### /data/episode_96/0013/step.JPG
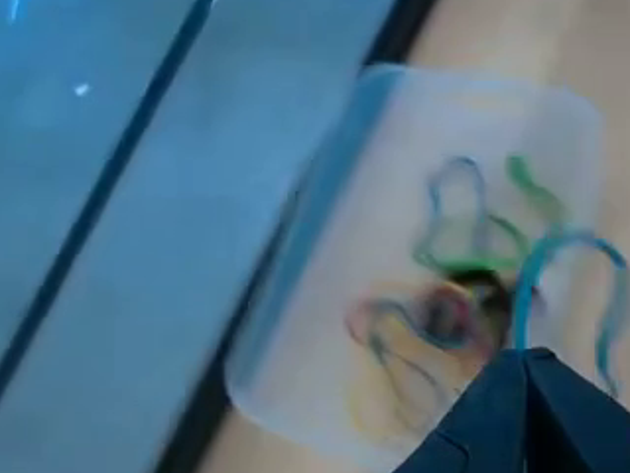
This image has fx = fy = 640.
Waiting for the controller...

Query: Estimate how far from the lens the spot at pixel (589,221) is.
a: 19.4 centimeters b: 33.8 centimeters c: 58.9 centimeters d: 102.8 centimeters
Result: b
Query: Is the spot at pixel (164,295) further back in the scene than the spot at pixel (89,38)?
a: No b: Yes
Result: a
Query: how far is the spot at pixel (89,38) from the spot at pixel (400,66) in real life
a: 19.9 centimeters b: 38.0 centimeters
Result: b
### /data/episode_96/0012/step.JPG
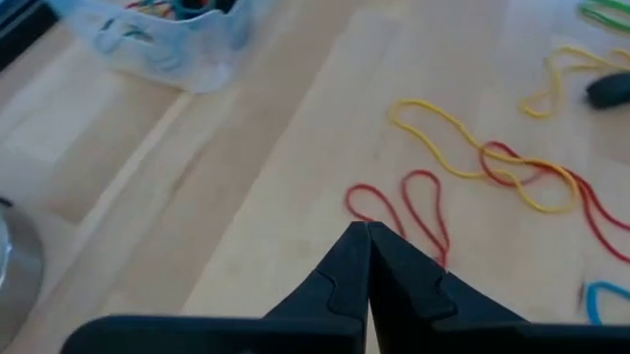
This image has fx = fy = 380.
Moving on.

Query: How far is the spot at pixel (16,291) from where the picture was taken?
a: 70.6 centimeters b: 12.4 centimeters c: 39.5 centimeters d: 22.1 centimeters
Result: d
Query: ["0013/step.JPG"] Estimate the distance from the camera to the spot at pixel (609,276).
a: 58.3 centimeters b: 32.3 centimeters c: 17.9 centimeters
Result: b
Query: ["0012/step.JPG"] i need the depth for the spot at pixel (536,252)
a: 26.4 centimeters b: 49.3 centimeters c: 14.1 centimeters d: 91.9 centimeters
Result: a
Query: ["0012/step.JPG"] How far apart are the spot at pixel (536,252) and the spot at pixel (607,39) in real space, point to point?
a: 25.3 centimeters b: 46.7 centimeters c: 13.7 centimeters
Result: a
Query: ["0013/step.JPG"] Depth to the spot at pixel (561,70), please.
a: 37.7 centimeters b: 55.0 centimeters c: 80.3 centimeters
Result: a
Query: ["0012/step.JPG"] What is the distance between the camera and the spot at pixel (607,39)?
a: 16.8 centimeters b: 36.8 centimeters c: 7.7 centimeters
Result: b
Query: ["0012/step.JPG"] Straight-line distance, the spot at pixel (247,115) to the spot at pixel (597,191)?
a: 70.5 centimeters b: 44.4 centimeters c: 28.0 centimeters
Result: c
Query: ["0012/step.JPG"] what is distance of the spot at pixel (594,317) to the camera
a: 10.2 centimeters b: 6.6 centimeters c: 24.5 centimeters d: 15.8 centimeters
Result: c
